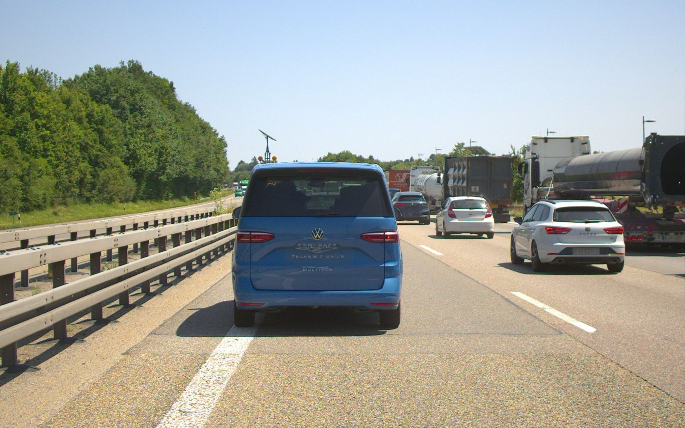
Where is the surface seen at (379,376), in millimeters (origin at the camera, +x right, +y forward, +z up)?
(328, 10223, -1388)

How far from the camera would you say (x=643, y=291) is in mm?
19132

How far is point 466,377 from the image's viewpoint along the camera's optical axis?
1020cm

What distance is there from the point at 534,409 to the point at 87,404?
3.20 metres

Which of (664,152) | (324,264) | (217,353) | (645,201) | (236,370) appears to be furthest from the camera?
(645,201)

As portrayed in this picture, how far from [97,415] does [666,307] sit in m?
10.2

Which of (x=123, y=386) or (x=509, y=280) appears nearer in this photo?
(x=123, y=386)

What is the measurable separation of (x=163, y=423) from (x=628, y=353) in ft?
17.7

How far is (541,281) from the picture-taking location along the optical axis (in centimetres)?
2126

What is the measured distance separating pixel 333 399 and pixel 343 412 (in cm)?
48

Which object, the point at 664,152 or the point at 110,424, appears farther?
the point at 664,152

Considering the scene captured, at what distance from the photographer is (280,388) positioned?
31.3ft

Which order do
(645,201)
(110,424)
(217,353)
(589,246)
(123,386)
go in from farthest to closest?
(645,201) → (589,246) → (217,353) → (123,386) → (110,424)

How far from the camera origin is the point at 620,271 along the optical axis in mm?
24173

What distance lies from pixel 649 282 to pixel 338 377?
1198 cm

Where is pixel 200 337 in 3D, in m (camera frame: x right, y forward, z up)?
(-1.48, 12.92, -1.34)

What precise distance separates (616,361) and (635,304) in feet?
20.2

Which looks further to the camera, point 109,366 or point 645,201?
point 645,201

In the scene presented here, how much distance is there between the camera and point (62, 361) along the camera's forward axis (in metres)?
11.1

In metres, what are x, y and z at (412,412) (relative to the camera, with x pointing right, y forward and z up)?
(0.50, 8.50, -1.40)

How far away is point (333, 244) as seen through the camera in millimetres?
12831

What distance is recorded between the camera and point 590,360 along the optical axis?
1125cm

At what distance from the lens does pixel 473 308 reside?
16407mm
